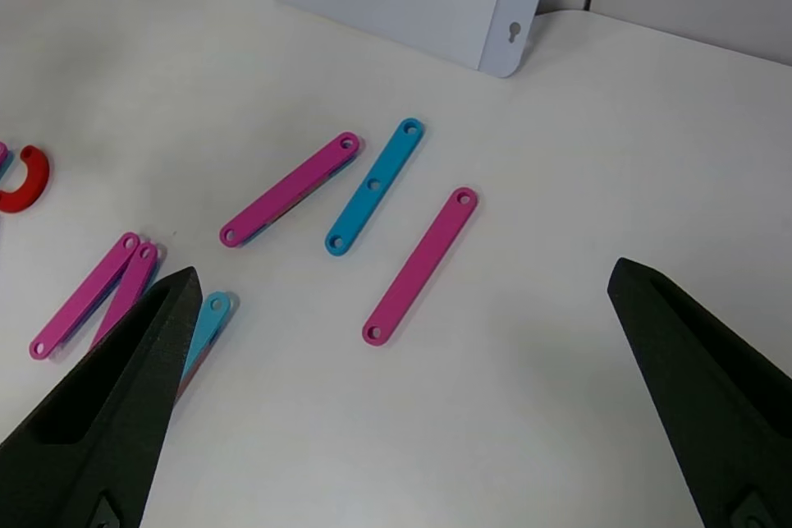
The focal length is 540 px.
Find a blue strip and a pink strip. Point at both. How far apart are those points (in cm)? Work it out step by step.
Blue strip: at (405, 138), depth ≈ 39.8 cm
Pink strip: at (460, 206), depth ≈ 37.4 cm
Gap across the image ≈ 6.6 cm
Depth gap = 39.8 - 37.4 = 2.4 cm
Total distance = √(gap across the image² + depth gap²) = √(6.6² + 2.4²) = 7.0 cm
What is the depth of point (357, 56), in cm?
43.7
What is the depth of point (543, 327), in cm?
34.6
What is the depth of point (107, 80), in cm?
50.3
